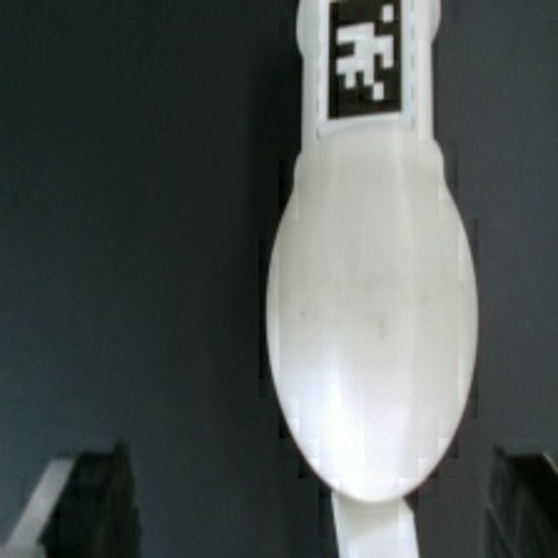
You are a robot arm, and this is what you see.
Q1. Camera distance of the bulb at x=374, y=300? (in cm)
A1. around 9.3 centimeters

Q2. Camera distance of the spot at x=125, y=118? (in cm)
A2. around 14.8 centimeters

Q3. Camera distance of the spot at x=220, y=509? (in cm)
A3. around 14.7 centimeters

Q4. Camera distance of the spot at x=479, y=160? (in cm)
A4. around 15.3 centimeters

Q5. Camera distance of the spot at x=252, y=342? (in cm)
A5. around 14.9 centimeters

